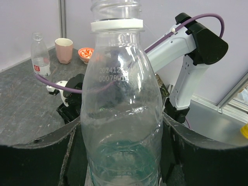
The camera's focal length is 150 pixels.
Q1. Say how far the tool tip is from the bottle @ (122, 104). Tell me briefly.
A1. Straight-line range from the fingertips to the bottle @ (122, 104): 68 mm.

